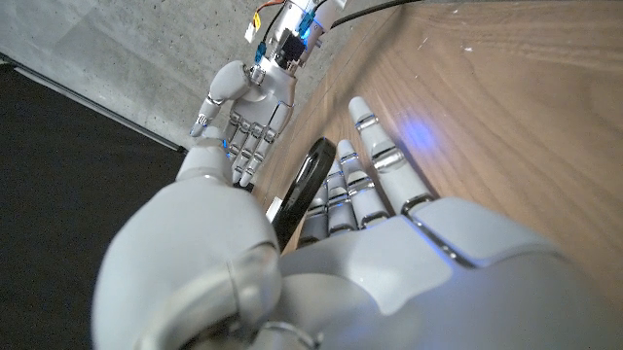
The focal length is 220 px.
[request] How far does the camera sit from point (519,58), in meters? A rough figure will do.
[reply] roughly 0.12 meters
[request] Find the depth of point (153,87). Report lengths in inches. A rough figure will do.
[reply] roughly 33 inches
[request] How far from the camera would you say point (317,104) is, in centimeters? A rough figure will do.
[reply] roughly 53 centimeters
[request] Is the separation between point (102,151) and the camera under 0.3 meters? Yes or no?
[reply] no
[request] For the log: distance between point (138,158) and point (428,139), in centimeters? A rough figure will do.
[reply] roughly 92 centimeters
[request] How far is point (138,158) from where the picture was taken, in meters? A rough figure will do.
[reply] roughly 0.77 meters
